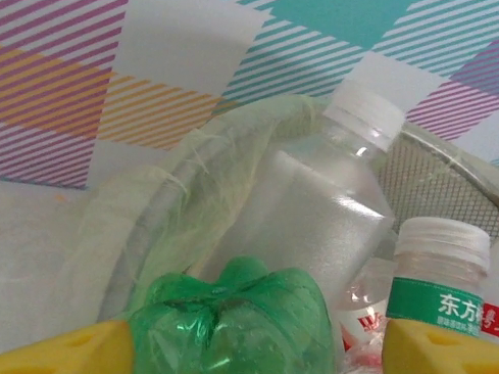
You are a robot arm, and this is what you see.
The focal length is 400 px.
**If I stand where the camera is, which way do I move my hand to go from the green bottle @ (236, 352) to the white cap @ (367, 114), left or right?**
Right

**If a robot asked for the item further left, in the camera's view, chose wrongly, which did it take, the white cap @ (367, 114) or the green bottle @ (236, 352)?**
The white cap

